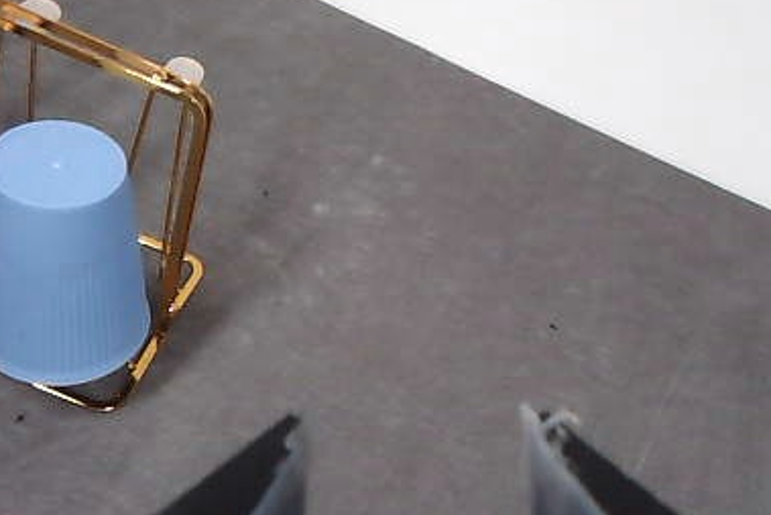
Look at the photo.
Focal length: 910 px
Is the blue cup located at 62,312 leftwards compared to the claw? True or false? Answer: true
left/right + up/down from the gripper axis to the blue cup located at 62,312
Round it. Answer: It's 6 in to the left and 4 in down.
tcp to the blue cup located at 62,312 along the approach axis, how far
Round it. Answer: That'd be 10 in.
